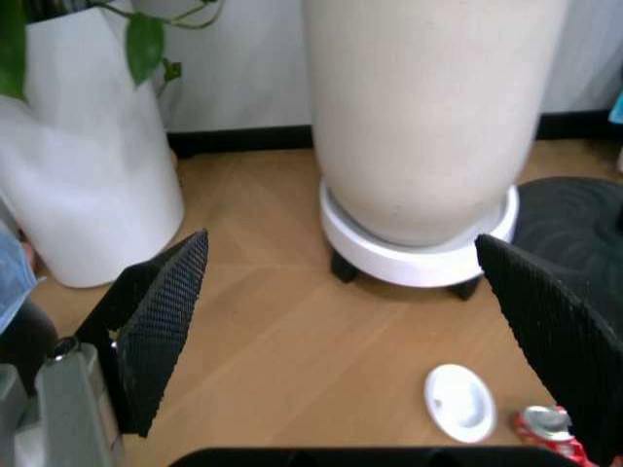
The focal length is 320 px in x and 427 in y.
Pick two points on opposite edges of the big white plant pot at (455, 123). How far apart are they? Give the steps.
True size ≈ 36.2 cm
Edge pixels: (312, 123), (537, 123)
Apparent size = 537 - 312 = 225 px
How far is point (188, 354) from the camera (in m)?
0.60
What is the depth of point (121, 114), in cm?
63.0
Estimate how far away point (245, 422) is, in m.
0.51
